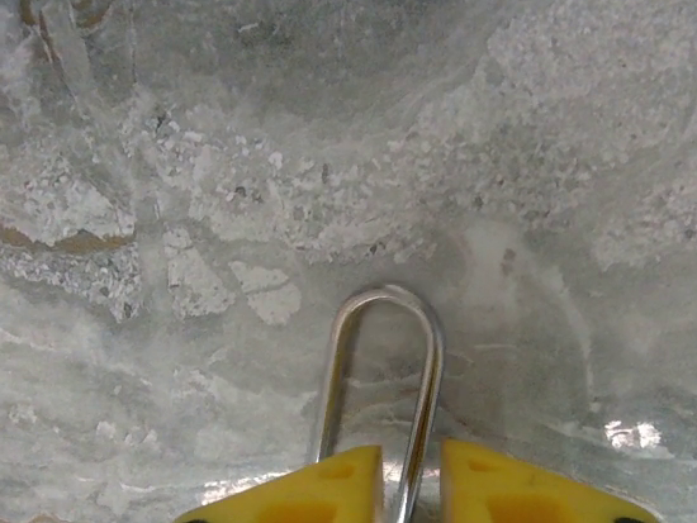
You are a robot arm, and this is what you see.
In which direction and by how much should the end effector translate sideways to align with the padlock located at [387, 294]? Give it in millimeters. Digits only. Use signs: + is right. -5
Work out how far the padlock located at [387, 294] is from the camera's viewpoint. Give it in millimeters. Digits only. 101
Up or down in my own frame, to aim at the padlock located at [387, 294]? up
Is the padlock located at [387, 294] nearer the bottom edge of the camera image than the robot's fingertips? no
